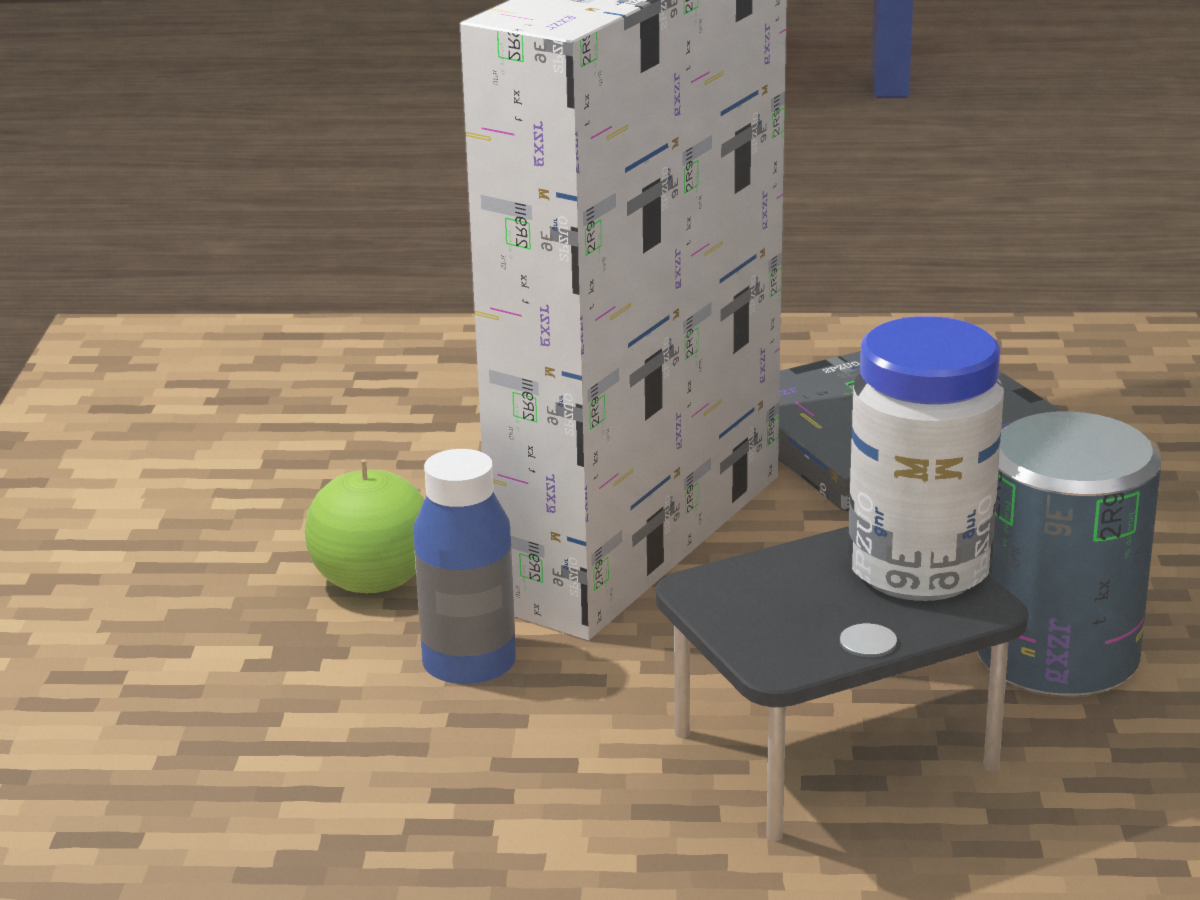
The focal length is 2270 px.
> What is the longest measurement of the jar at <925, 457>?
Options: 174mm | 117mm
117mm
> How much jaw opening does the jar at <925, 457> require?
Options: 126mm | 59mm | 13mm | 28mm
59mm
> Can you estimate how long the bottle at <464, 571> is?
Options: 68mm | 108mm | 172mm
108mm
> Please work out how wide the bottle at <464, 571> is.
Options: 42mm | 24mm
42mm
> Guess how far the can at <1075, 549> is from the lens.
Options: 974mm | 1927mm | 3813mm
974mm
